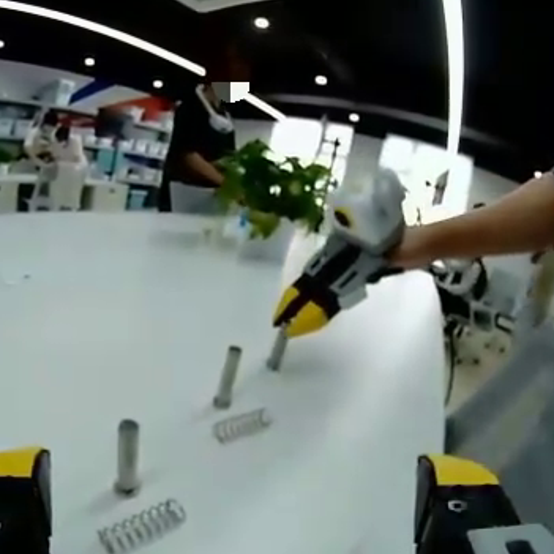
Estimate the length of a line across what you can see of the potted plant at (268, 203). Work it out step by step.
Actual size ≈ 29.5 cm
Edges: (221, 185), (319, 224)
Size in the image = sqrt((319 - 221)^2 + (224 - 185)^2) = 105 px
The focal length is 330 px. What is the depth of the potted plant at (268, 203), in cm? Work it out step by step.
Depth = focal length * actual size / size in the image = 330 * 29.5 / 105 = 92.7 cm
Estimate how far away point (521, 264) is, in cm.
312.9
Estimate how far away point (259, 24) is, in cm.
269.2
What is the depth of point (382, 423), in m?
0.31
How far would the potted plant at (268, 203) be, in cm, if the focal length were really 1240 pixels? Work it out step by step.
Depth = focal length * actual size / size in the image = 1240 * 29.5 / 105 = 348.4 cm
